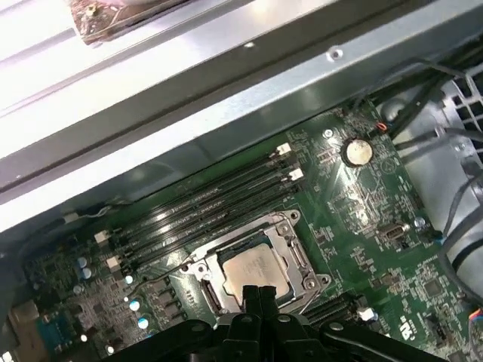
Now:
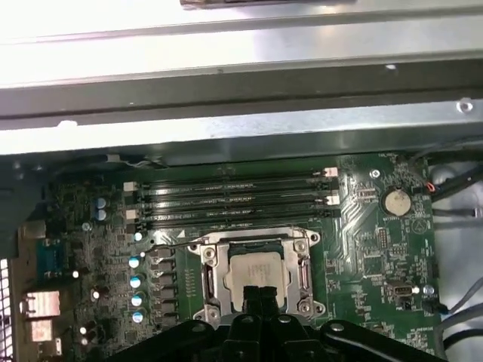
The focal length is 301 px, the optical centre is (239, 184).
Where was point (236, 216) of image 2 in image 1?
[214, 224]
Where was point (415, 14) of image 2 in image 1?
out of view
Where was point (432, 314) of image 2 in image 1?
[430, 243]
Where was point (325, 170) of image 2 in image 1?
[278, 149]
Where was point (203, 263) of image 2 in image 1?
[199, 280]
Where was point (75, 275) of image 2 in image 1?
[84, 339]
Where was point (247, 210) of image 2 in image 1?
[222, 214]
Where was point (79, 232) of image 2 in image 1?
[74, 297]
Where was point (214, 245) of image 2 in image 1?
[203, 259]
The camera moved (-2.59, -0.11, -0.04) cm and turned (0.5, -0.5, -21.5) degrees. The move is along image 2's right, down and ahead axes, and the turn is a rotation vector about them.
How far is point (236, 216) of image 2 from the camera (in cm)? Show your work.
Same point in image 1: (214, 224)
Lens distortion: small
With the camera's turn undone = (214, 224) rotated by (-0.5, 0.5, 21.5) degrees = (203, 215)
Disparity in x = 203 - 236 = -33 px
Pixels from centre = 203 - 239 = -36 px
Depth = (focal length * move right - pixels from centre * move ahead) / disparity = (301 * (-2.59) - (-36) * (-0.04)) / (-33) = (-779.59 - 1.44) / (-33) = -781.03 / (-33) = 23.7 cm
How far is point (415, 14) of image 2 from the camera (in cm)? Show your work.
Same point in image 1: out of view, so can't triangulate
Depth by eye: about 26.3 cm
